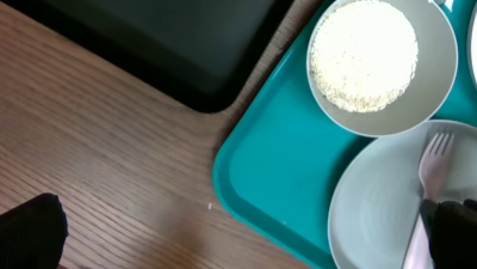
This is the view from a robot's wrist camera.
The distance from the gripper fingertips to the white plate near <379, 190> is what, in inches? -> Something like 11.8 inches.
How far away along the pointing direction is the white fork near <434, 160> from the gripper fingertips, in inches? -> 8.6 inches from the fingertips.
How far to the left or right of where the gripper is pointing is the white fork near <434, 160>, in inches? -> Around 6.8 inches to the right.
